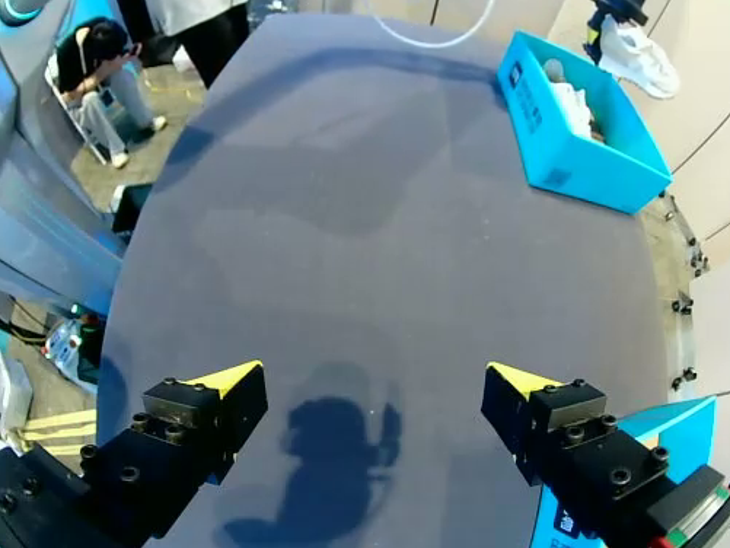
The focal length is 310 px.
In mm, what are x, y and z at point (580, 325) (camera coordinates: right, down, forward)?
(327, 84, 381)

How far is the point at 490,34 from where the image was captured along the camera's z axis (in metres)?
1.292

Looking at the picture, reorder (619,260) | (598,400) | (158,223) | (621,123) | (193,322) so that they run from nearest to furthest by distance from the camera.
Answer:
1. (598,400)
2. (193,322)
3. (158,223)
4. (619,260)
5. (621,123)

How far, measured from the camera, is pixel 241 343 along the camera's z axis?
350 millimetres

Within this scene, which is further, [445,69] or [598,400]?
[445,69]

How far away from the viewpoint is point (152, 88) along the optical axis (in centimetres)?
157.8

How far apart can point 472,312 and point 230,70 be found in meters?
0.693

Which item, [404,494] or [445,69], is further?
[445,69]

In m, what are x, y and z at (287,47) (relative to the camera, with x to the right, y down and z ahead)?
(-0.193, -0.540, 0.575)

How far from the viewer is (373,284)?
387mm

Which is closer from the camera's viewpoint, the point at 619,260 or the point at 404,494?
the point at 404,494

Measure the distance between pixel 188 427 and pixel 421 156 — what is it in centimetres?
48.3

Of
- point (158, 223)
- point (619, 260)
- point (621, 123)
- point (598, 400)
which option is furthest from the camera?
point (621, 123)

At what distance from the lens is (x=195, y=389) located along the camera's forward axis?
79mm

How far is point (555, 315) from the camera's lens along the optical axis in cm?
38.5

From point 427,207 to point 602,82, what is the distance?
2.139 feet

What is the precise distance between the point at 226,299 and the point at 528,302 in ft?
1.340

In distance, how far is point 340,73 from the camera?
1.762ft

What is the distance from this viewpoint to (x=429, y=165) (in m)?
0.460

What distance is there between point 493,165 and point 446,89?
0.215 m

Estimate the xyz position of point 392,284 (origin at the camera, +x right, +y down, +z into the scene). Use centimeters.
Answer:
(3.5, 1.4, 38.9)

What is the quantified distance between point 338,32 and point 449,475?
93.4cm

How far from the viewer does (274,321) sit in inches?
14.29
